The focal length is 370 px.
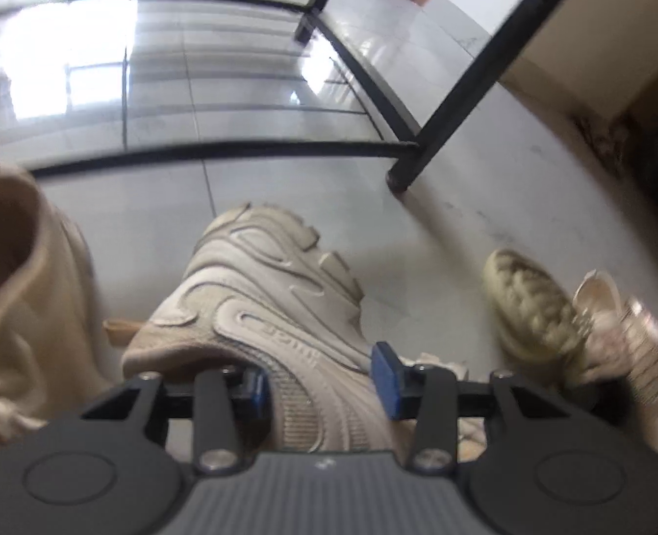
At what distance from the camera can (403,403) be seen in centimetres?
9.5

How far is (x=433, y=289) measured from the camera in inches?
11.62

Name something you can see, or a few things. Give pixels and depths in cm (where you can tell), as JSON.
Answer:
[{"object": "black metal shoe rack", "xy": [370, 149], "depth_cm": 28.2}, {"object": "olive shoe", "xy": [527, 310]}, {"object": "beige chunky sneaker", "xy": [272, 305]}, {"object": "pale shoe", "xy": [625, 325]}]

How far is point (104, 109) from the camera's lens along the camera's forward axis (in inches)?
9.87

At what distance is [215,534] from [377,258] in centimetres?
25.7

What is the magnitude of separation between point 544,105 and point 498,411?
1.18 meters

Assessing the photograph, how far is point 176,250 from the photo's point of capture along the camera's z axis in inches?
8.69

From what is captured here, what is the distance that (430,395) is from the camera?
8.7 centimetres

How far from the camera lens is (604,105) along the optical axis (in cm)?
107.5

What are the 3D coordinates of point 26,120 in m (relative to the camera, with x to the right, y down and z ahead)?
(-0.260, -0.127, 0.212)

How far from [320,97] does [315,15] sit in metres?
0.16

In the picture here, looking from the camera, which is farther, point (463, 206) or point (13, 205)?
point (463, 206)

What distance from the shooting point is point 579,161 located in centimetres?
76.9

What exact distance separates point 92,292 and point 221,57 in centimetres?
30.3

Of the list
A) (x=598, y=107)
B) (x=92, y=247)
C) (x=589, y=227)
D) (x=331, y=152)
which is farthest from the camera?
(x=598, y=107)

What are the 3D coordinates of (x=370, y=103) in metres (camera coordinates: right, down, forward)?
(0.051, -0.199, 0.408)

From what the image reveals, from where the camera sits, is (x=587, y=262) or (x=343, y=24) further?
(x=343, y=24)

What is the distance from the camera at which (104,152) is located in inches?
7.09
